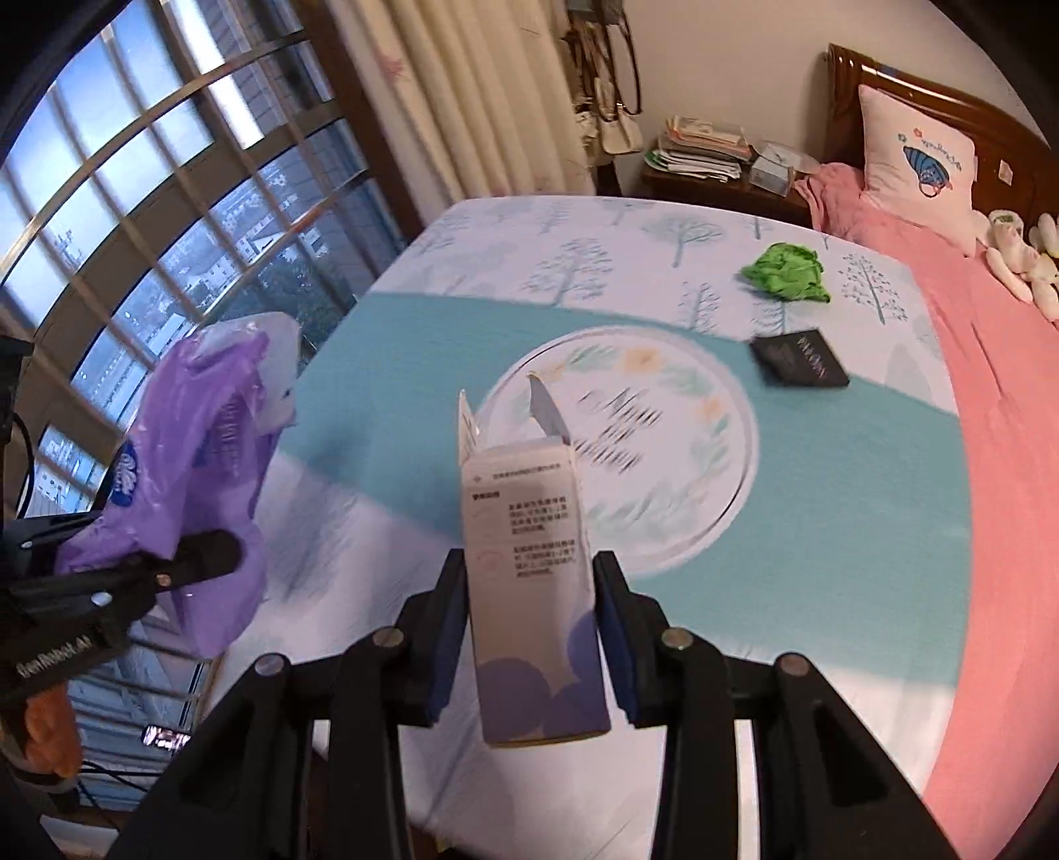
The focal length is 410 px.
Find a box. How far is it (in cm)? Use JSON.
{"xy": [538, 667], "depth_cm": 10.0}
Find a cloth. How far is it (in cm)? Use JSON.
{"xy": [788, 273], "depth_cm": 28.1}
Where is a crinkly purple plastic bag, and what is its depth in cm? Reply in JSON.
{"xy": [196, 452], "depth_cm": 10.9}
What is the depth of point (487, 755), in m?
0.193
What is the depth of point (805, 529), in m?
0.214
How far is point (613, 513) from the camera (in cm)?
25.4
